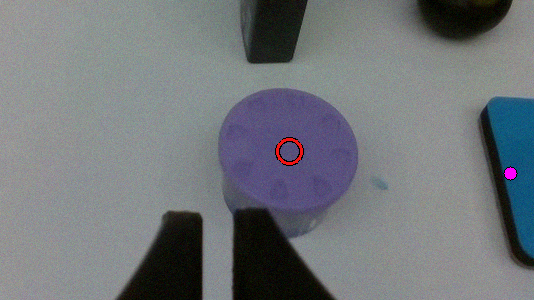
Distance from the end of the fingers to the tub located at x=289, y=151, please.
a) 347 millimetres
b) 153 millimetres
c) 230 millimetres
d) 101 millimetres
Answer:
c
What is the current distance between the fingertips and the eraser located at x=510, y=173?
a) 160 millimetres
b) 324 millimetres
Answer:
b
